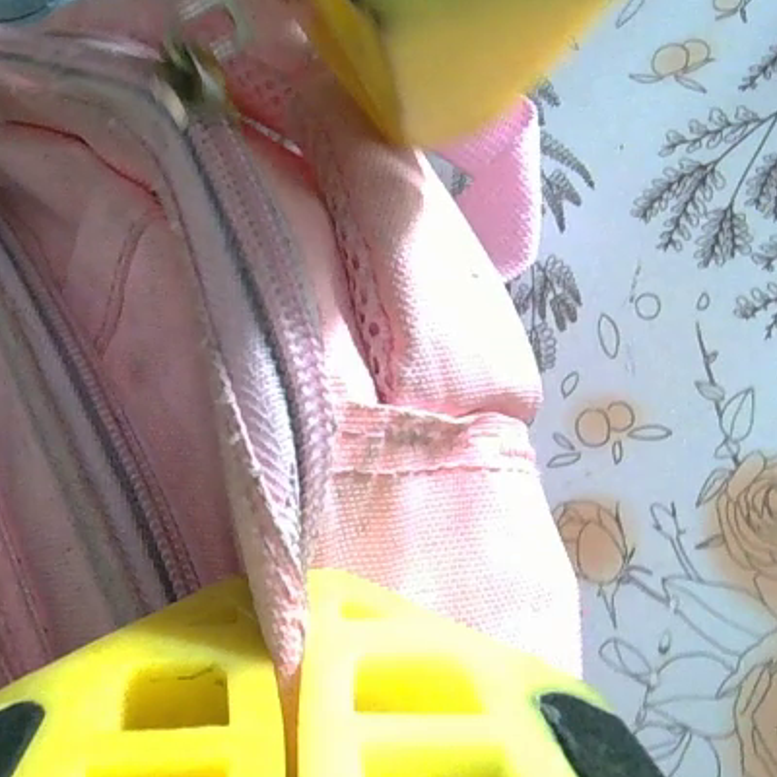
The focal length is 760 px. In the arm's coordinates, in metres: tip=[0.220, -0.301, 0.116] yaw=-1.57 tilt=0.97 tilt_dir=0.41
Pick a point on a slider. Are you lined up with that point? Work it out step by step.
Slider: at (177, 68)
Where the gripper would land, going straight down: (510, 637)
Error right in the image ≈ 0.000 m
Error up in the image ≈ 0.066 m
Image right, in the arm's axes = (cos(yaw), sin(yaw)) = (cos(-1.57), sin(-1.57)) = (0.001, -1.000)
Image up, in the arm's axes = (-sin(yaw), cos(yaw)) = (1.000, 0.001)
Move = error right × image right + error up × image up = 0.000 × (0.001, -1.000) + 0.066 × (1.000, 0.001) = (0.066, 0.000) m
Goal = tip + move = (0.220, -0.301) + (0.066, 0.000) = (0.286, -0.301) m
Distance to move = √(0.066² + 0.000²) = 0.066 m
Lined up (within 0.02 m)? 0.066 ≥ 0.02, so no
